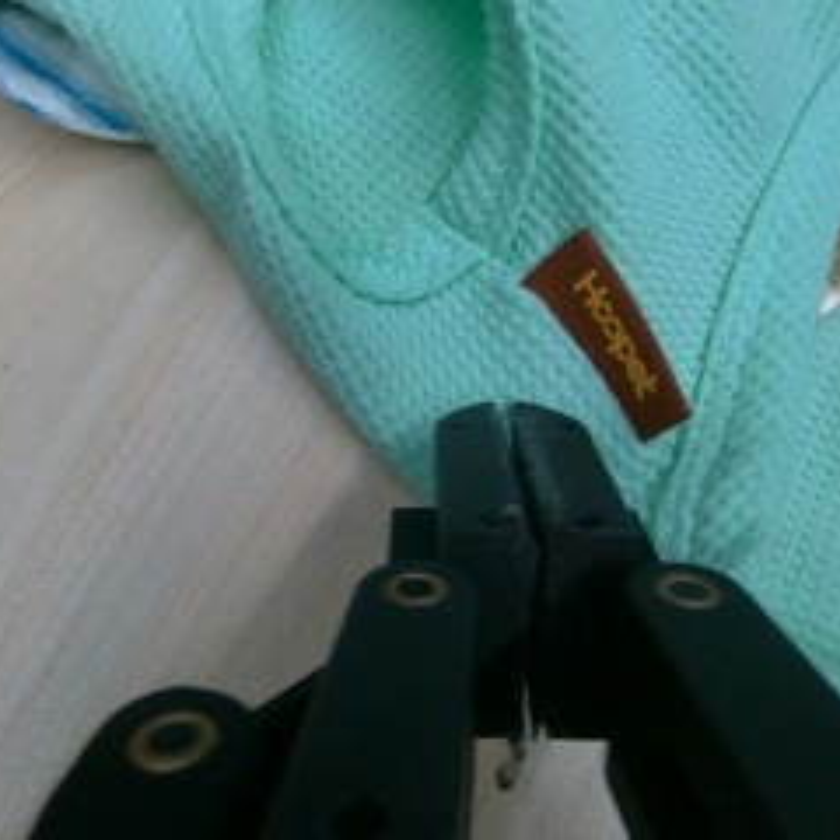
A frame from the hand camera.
Give me a length estimate for the brown label at pixel (579, 285). Report lengths in m. Return JSON.
Answer: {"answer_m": 0.030}
How far away does the brown label at pixel (579, 285) sit from the point where this was shot? Report lengths in m. Return JSON.
Answer: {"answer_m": 0.108}
